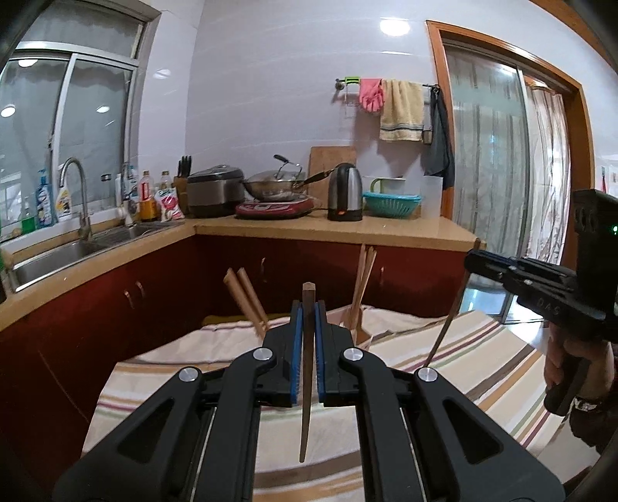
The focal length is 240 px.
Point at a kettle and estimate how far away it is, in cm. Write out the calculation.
Pixel: (344, 184)
Opposite edges: (328, 191), (362, 192)
Apparent size = √((362 - 328)² + (192 - 191)²) = 34 px
Actual size ≈ 13.5 cm
Distance from the camera = focal length · actual size / apparent size = 240 · 13.5 / 34 = 95.3 cm
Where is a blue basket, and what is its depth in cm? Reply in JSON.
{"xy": [382, 204], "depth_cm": 101.6}
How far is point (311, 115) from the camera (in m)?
1.220
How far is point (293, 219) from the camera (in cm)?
98.9
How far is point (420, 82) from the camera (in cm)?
100.1
